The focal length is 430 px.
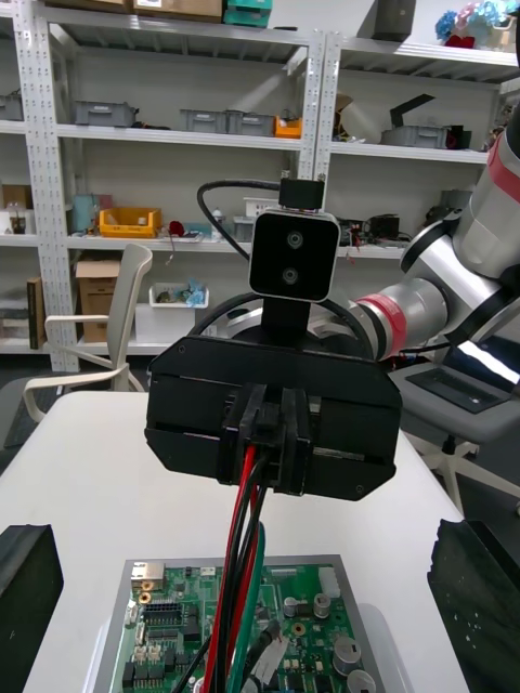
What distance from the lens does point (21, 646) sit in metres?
0.085

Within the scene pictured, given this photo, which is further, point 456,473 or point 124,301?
point 456,473

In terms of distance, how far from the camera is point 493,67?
2.451m

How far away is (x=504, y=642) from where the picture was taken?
0.078 metres

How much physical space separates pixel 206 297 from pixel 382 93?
1751 millimetres

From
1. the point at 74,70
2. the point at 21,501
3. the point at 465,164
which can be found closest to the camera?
the point at 21,501

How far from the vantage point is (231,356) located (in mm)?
200

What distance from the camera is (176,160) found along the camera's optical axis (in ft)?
8.978

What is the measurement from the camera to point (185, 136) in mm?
2322

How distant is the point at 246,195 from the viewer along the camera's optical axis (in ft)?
8.930

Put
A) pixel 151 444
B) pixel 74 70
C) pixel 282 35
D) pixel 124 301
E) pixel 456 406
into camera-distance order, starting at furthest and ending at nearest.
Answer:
pixel 74 70 → pixel 282 35 → pixel 456 406 → pixel 124 301 → pixel 151 444

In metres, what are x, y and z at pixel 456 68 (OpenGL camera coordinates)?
(1.196, 1.653, -2.510)

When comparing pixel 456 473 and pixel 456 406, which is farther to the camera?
pixel 456 473

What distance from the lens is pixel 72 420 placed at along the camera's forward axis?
2.783 ft

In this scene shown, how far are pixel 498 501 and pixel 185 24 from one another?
8.700 ft

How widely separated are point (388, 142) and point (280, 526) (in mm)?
2631

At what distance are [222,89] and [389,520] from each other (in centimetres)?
276.1

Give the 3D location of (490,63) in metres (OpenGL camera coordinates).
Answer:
(1.322, 1.596, -2.376)

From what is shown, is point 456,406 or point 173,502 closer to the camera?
point 173,502

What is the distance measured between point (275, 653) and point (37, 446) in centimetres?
61.7

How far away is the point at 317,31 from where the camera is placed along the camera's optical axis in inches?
86.86

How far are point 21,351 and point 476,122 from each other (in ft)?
10.958

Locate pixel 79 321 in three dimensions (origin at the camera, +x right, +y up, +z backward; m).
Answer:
(-0.650, 0.088, -1.560)
